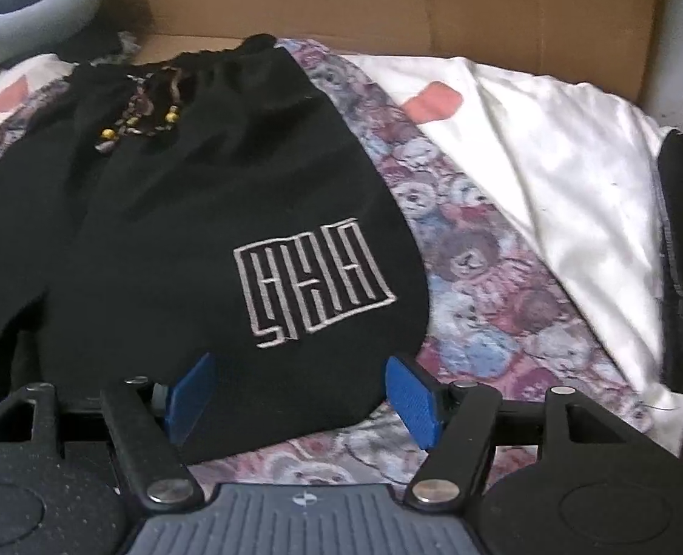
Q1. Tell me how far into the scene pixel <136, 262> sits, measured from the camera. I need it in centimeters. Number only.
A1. 29.5

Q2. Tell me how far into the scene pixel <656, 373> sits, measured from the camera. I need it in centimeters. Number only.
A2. 20.5

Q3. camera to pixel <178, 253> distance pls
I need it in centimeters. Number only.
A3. 29.6

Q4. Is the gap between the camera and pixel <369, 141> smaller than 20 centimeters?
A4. no

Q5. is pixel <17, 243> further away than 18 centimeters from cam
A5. yes

